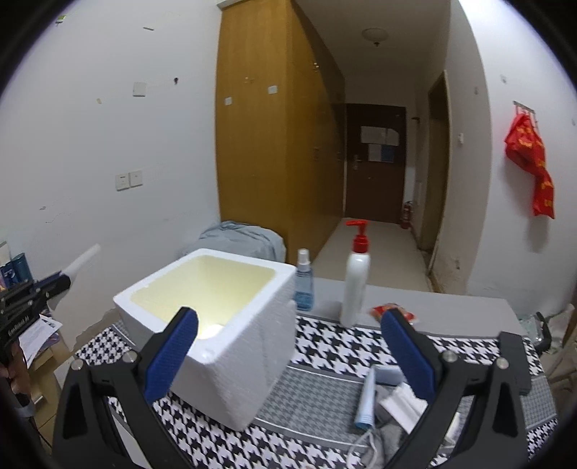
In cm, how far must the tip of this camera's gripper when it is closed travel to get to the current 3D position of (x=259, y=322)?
8.9

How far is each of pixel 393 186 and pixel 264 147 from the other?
9.214 feet

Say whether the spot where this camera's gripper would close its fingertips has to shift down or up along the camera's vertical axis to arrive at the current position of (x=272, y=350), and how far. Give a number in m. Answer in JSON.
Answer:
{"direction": "down", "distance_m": 0.088}

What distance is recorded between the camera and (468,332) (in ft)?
1.048

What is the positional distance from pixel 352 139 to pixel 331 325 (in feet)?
12.078

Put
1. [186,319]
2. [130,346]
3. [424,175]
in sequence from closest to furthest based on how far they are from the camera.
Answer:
[186,319] < [130,346] < [424,175]

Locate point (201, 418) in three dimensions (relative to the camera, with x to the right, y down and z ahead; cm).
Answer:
(-11.9, 23.5, 21.4)

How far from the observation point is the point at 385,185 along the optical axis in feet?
11.236

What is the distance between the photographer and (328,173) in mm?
2496

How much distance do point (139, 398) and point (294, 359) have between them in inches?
12.61

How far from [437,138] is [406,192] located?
1437mm

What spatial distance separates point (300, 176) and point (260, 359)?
157.8cm

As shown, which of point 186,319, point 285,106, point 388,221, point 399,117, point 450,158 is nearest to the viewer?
point 186,319

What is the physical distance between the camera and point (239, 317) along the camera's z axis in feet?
0.631

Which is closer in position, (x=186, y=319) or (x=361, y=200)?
(x=186, y=319)

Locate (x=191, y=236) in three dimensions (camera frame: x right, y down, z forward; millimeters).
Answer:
(-685, -61, 1456)

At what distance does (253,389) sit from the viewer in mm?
207

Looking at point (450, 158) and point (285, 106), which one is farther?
point (450, 158)

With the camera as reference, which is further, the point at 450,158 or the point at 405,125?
the point at 405,125

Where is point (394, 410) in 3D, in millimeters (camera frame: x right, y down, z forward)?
(123, 192, 181)

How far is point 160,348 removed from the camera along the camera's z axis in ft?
0.229

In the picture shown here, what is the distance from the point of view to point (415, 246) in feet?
8.671

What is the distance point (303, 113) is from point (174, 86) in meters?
0.980

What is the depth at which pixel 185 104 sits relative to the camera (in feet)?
3.709

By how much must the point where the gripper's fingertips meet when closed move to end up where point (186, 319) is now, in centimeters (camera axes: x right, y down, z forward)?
(-5.0, -0.1, -3.6)

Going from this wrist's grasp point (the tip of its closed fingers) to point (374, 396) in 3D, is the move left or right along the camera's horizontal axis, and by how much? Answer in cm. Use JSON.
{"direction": "right", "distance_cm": 10.6}

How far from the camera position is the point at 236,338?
168mm
